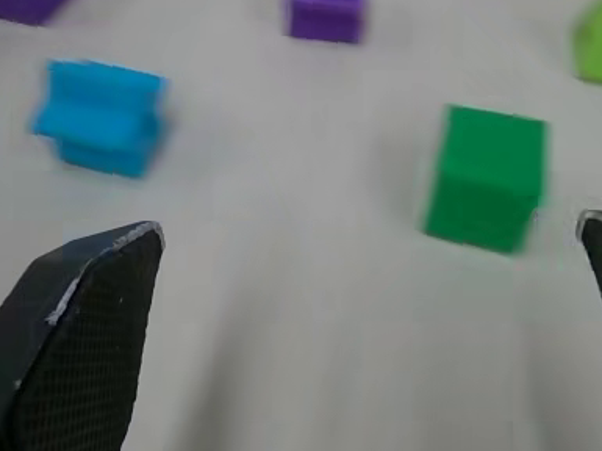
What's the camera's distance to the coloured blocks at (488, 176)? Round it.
Approximately 6 inches.
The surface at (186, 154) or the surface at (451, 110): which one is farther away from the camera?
The surface at (186, 154).
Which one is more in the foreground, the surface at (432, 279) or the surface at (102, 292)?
The surface at (102, 292).
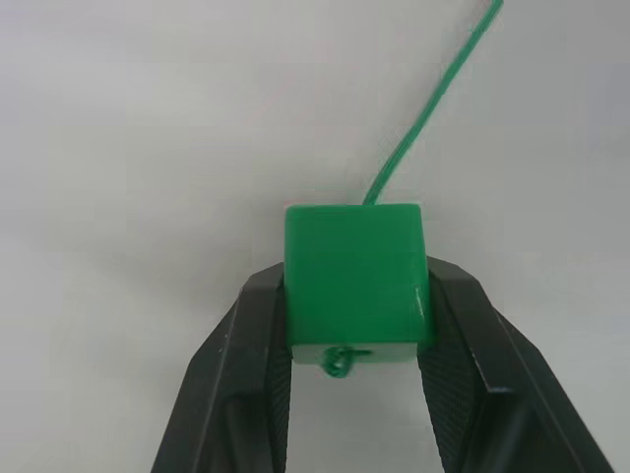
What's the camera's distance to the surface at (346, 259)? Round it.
Approximately 3 inches.
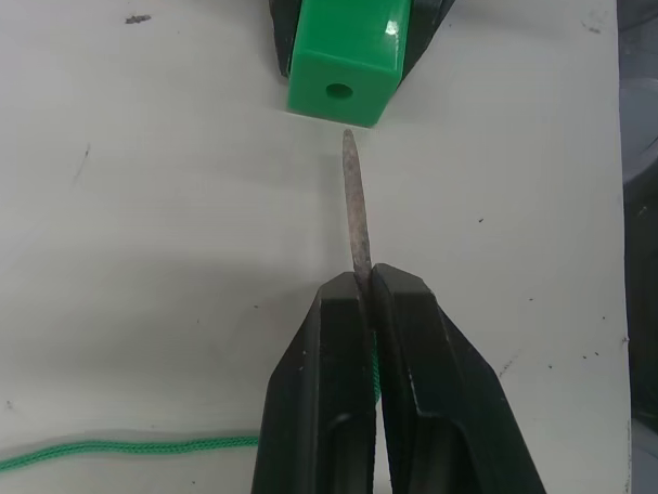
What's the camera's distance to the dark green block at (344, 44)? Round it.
Approximately 4 inches.
